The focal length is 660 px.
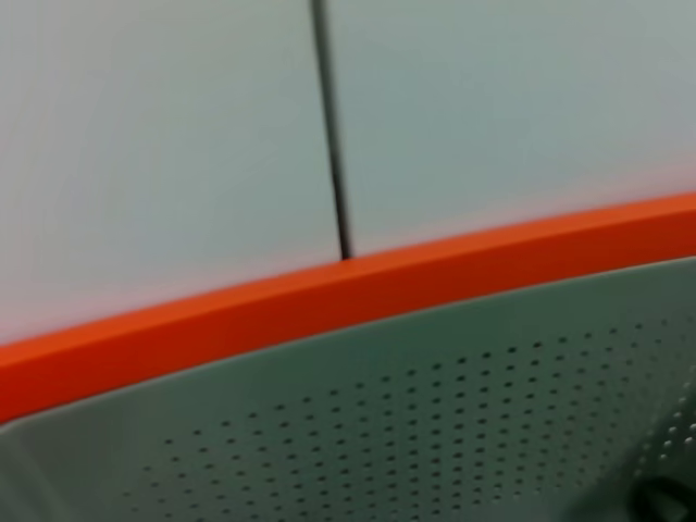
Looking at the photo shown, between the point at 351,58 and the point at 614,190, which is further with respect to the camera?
the point at 614,190

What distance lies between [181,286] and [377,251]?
6.6 centimetres

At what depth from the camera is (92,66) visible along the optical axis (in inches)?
6.72

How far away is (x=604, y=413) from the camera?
0.295 meters

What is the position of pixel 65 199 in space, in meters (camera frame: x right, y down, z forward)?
(-0.078, -0.019, 0.188)

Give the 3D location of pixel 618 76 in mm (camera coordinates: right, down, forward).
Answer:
(84, -58, 204)

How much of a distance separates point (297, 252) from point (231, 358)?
4.5cm

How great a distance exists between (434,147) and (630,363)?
14.1 cm

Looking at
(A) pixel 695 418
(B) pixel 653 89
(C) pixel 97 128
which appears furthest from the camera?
(A) pixel 695 418

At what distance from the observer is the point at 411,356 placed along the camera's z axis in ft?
0.813

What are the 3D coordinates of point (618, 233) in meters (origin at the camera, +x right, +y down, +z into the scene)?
(0.097, -0.011, 0.234)

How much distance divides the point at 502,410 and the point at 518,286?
6.8 cm

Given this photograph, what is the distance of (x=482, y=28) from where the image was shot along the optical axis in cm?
18.4

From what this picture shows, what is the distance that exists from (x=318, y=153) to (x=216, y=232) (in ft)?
0.130

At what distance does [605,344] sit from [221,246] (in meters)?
0.159

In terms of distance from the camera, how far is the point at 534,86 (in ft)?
0.651

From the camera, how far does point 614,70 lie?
20.2 centimetres

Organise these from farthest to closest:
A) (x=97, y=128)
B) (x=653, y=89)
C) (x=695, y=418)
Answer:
(x=695, y=418) > (x=653, y=89) > (x=97, y=128)

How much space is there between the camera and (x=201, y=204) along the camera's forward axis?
19.8 centimetres

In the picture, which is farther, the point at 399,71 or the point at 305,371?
the point at 305,371

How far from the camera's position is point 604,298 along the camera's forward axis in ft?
0.815

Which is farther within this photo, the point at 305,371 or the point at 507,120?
the point at 305,371

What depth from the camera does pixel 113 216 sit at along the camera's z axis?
194 mm
